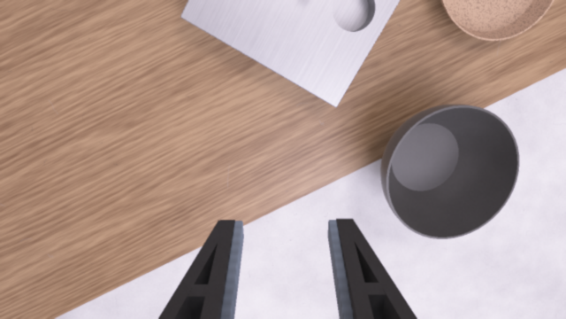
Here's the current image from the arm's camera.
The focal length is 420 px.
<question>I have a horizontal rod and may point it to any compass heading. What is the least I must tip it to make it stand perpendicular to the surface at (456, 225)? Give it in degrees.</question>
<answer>About 9°.</answer>
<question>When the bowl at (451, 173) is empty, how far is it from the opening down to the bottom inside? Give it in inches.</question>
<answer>About 1.6 inches.</answer>
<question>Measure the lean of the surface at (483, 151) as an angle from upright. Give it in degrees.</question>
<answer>About 31°.</answer>
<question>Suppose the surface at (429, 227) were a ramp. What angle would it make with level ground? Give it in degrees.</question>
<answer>About 79°.</answer>
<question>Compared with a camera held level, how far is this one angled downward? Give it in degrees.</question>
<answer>About 72°.</answer>
